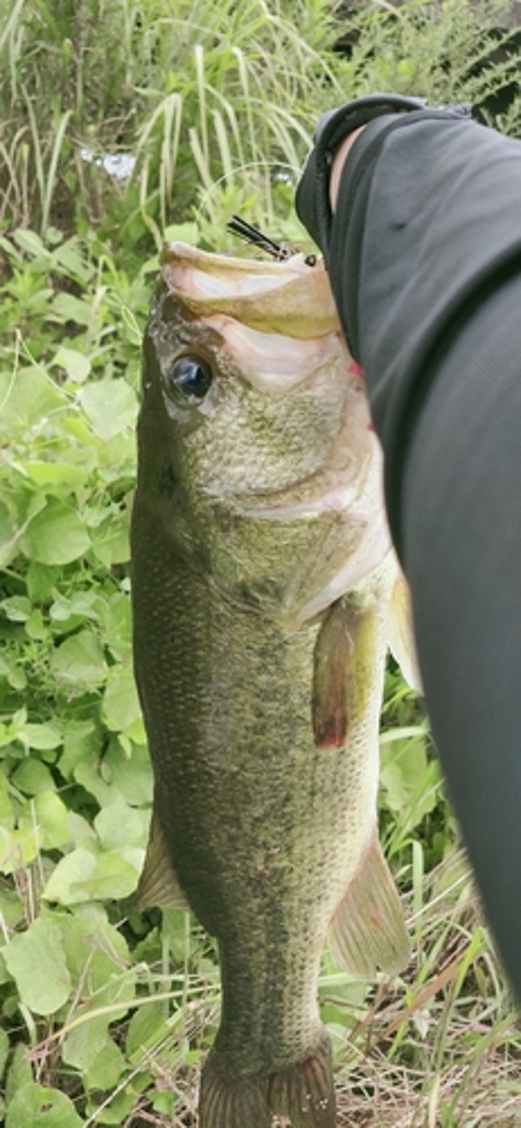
**Question:** I'm trying to figure out if the fishing lure or the broad green leaf at (91,878) is closer to the camera. Which?
**Answer:** The fishing lure.

**Question:** The broad green leaf at (91,878) to the fishing lure at (262,240), how far? I need it in millimeters.
**Answer:** Approx. 452 millimeters.

